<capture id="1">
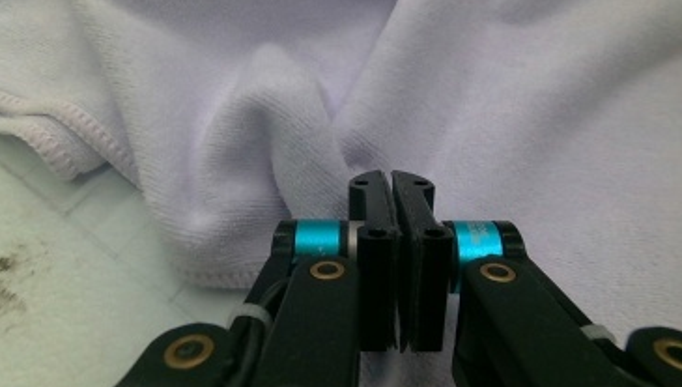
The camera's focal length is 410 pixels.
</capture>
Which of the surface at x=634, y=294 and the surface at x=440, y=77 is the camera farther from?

surface at x=440, y=77

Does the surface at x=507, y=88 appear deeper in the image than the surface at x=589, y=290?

Yes.

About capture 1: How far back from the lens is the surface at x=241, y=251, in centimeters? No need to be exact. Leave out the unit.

10

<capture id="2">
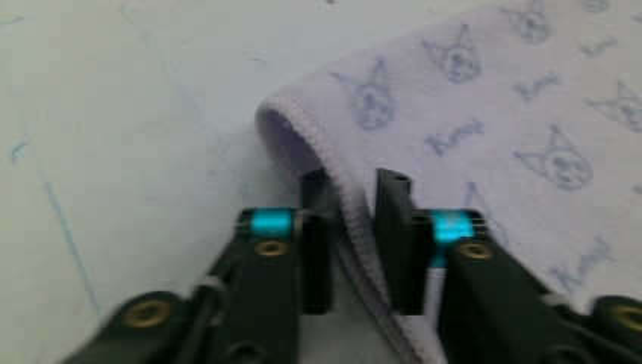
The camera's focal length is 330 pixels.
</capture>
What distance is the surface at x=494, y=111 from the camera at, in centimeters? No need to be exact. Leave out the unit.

14

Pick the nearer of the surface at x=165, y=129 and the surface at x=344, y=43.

surface at x=165, y=129

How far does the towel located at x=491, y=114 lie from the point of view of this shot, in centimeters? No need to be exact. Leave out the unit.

14

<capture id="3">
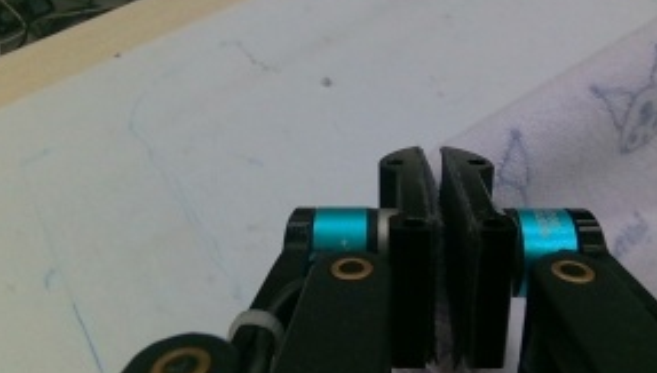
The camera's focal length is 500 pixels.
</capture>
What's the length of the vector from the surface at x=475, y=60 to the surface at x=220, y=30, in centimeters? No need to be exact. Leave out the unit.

14

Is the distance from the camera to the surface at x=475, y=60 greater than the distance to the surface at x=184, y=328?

Yes.

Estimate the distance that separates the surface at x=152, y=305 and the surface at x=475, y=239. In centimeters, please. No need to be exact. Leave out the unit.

16

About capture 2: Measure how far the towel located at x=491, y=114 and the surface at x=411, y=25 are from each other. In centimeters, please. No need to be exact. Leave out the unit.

7

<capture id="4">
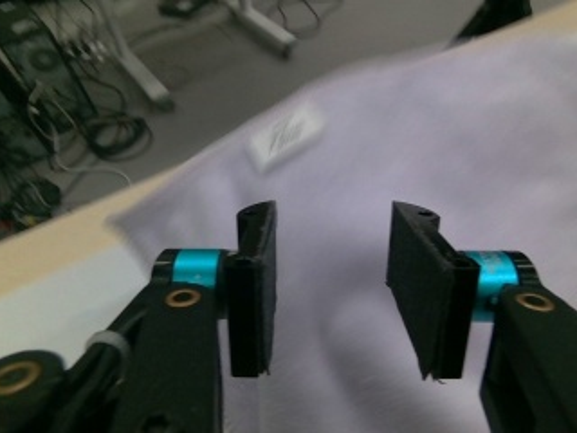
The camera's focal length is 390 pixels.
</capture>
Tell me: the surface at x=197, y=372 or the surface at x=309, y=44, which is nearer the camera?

surface at x=197, y=372

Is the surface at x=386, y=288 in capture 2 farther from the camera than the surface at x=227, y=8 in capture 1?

No.

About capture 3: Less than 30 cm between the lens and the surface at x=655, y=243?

Yes.

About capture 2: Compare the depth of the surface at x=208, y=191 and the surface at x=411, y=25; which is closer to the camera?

surface at x=208, y=191

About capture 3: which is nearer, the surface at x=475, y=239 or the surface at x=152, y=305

surface at x=475, y=239

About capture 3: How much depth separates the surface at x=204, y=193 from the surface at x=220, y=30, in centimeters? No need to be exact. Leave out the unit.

6

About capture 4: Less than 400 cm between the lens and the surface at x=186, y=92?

Yes.

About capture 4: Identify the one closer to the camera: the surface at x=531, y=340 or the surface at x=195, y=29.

surface at x=531, y=340

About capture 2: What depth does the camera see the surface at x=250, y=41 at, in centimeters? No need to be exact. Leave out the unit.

15

